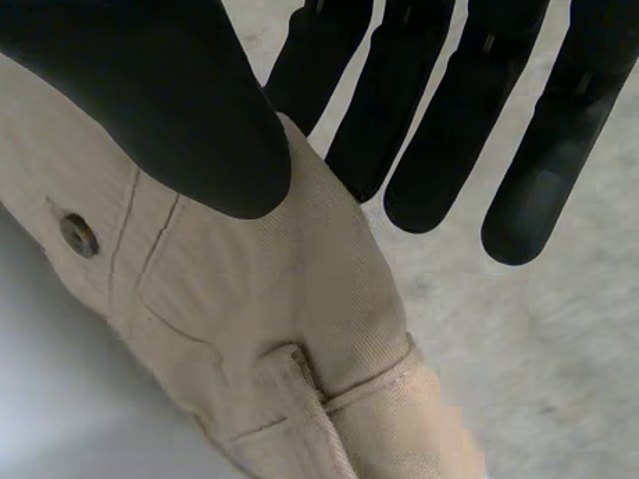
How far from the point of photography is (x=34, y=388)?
0.282m

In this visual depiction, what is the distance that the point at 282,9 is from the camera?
755 mm

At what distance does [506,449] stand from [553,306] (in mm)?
178

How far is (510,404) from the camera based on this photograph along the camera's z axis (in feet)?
2.046

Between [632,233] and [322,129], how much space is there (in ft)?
1.290

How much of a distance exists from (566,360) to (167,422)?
457 millimetres

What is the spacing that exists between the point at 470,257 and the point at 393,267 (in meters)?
0.096

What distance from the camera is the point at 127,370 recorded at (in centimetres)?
33.2

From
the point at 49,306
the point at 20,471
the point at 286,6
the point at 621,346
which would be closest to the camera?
the point at 20,471

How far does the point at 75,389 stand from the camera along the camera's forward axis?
299mm

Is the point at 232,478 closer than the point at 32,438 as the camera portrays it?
No

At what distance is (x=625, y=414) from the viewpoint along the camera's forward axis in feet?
1.873

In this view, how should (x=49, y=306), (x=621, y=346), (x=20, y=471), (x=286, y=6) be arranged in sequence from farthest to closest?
(x=286, y=6) > (x=621, y=346) > (x=49, y=306) > (x=20, y=471)

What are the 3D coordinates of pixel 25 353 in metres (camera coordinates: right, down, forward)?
(-0.154, 0.060, 0.292)

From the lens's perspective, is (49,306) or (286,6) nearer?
(49,306)

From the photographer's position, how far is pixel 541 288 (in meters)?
0.609

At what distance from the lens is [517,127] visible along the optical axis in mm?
620

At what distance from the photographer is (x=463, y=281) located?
2.126 feet

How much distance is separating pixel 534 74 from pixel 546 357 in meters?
0.323

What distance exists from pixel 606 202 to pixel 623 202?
0.016 metres

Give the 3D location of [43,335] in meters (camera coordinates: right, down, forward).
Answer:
(-0.152, 0.053, 0.307)

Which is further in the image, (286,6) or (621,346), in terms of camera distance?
(286,6)

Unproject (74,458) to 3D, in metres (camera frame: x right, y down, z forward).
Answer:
(-0.120, 0.108, 0.271)
